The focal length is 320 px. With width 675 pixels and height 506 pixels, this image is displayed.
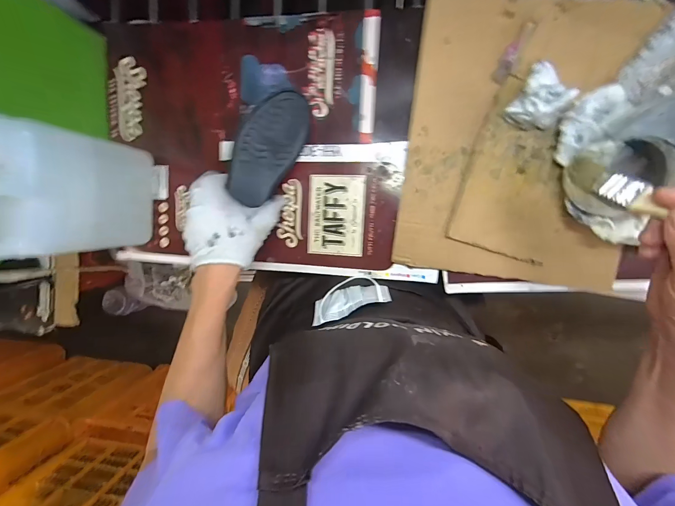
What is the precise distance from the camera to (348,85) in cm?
39.8

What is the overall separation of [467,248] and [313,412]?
0.891 ft

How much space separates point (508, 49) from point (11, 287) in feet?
5.565

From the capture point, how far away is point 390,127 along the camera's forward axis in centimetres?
39.2

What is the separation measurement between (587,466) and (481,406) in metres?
0.076

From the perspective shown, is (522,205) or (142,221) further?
(142,221)

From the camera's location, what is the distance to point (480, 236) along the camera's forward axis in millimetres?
371

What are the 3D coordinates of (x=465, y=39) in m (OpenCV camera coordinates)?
(0.146, -0.243, 0.359)

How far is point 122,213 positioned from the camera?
1.297 ft

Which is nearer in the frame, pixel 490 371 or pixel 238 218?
pixel 490 371

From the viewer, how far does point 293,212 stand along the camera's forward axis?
1.405 ft

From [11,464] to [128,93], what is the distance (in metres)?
1.164

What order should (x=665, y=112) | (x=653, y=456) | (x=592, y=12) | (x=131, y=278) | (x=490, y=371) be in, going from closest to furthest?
1. (x=490, y=371)
2. (x=653, y=456)
3. (x=665, y=112)
4. (x=592, y=12)
5. (x=131, y=278)

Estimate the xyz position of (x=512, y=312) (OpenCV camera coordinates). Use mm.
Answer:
(682, 234, 1229)

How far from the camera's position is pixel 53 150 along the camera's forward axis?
0.992 ft

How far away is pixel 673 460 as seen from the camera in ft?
0.851

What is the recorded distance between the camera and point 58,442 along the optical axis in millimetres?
1057

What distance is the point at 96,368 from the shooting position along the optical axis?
1.404 m

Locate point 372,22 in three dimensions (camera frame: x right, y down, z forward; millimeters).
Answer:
(42, -280, 384)

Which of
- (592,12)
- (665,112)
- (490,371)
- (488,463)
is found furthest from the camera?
(592,12)

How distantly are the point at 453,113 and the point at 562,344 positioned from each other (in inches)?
43.95

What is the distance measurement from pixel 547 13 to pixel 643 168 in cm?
19.4

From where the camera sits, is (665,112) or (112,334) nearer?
(665,112)
